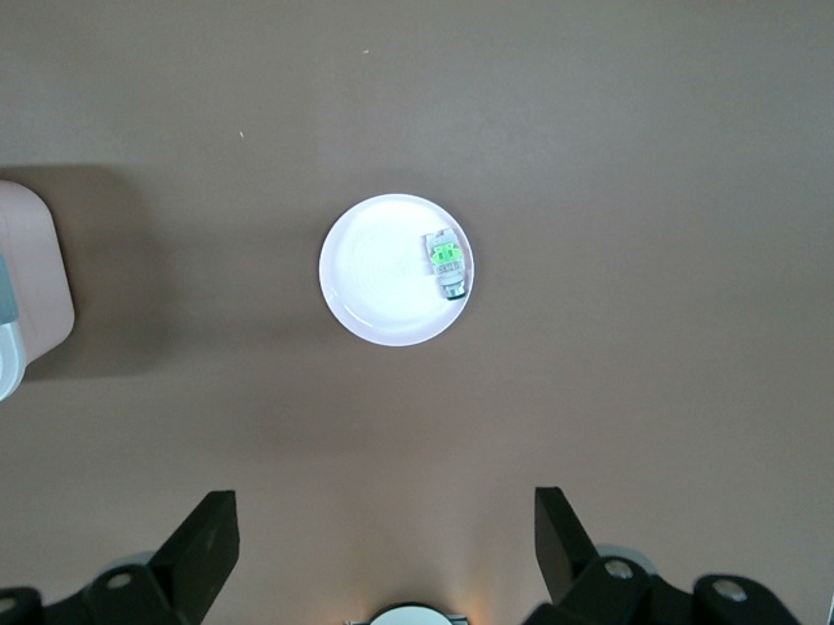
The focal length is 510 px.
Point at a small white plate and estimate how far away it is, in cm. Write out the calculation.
Position in the image: (381, 287)
Edges: (319, 270), (473, 270)
Apparent size = 473 - 319 = 154 px
True size ≈ 18.3 cm
Distance = focal length · true size / apparent size = 510 · 18.3 / 154 = 60.6 cm
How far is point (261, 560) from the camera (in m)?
0.718
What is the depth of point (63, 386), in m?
0.636
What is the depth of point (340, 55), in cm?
55.3
